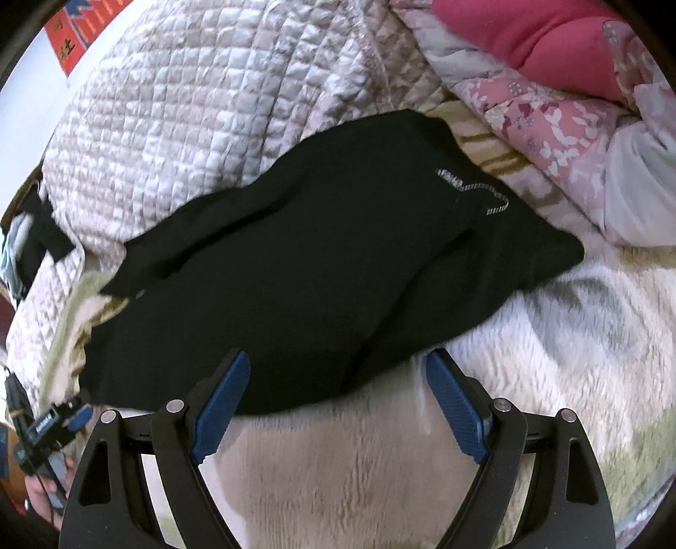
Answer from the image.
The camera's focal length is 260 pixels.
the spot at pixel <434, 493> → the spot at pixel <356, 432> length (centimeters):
5.0
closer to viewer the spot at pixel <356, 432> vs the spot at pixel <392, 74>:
spot at pixel <356, 432>
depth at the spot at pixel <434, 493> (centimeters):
7.4
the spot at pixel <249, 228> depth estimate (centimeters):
24.7
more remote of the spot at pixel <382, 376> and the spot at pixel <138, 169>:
spot at pixel <138, 169>
